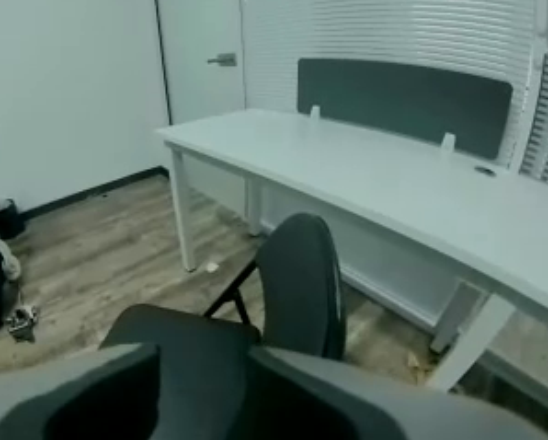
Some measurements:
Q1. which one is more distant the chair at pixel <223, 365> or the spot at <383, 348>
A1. spot at <383, 348>

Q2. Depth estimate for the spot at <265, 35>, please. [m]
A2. 1.193

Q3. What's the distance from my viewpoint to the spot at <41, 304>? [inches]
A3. 41.6

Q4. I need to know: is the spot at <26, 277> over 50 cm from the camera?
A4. Yes

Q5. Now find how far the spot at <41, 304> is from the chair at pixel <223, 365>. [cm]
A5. 114.8

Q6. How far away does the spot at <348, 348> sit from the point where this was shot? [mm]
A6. 1104

